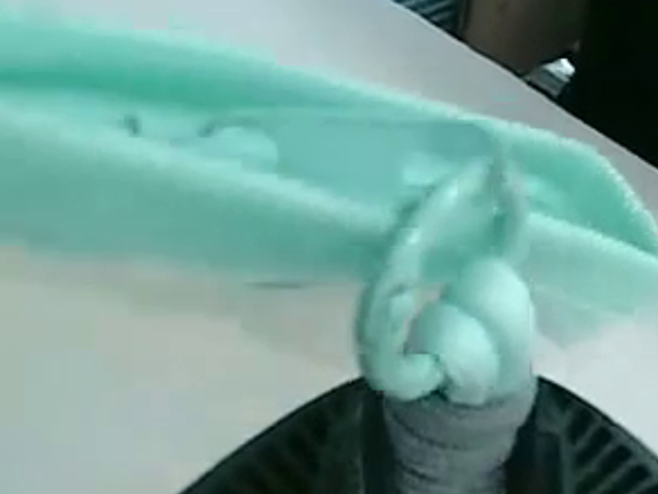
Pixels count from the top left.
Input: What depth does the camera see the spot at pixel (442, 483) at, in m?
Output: The estimated depth of the spot at pixel (442, 483) from the camera is 0.121 m.
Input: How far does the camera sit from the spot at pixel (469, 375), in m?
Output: From the lens, the spot at pixel (469, 375) is about 0.112 m away.
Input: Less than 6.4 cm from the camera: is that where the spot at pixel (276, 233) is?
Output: Nope
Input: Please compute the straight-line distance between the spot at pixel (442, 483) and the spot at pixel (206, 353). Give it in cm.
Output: The spot at pixel (442, 483) and the spot at pixel (206, 353) sit about 23.3 cm from each other.
